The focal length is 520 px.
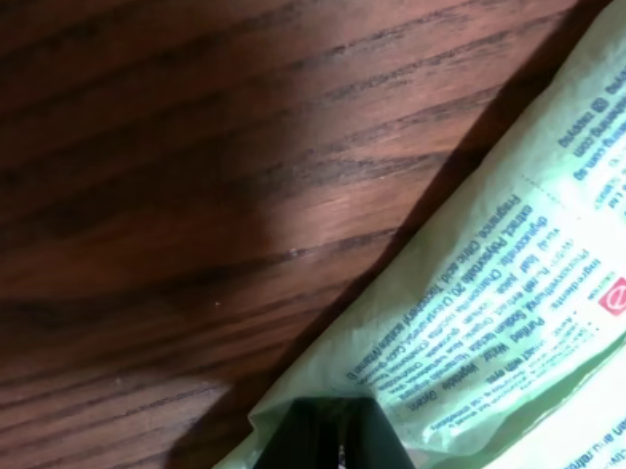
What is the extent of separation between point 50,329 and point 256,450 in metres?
0.043

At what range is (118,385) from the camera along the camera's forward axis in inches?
3.64

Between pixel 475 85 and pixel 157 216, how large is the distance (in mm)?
55

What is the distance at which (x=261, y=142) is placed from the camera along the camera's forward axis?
81mm

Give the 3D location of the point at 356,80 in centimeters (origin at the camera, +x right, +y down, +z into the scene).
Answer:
(0.7, -2.4, 8.1)

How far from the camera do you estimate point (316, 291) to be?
0.306 ft

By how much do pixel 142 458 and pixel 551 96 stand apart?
0.097 m

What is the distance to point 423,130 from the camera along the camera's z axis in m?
0.086

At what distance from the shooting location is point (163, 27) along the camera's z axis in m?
0.073

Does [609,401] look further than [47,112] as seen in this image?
Yes

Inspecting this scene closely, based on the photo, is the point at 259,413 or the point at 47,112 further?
the point at 259,413

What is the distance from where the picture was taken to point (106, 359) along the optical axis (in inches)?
3.54

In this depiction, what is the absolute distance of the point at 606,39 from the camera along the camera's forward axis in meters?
0.078

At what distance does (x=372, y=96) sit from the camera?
3.23 inches

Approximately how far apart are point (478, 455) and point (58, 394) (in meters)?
0.079

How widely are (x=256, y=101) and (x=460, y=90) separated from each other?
0.033m

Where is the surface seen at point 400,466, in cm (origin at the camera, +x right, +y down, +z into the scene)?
(1.2, 3.1, 6.8)

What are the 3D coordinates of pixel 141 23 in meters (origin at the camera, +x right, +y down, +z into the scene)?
(-0.024, -0.029, 0.072)

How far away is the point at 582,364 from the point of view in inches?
3.66

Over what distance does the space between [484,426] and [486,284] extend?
3.1 cm
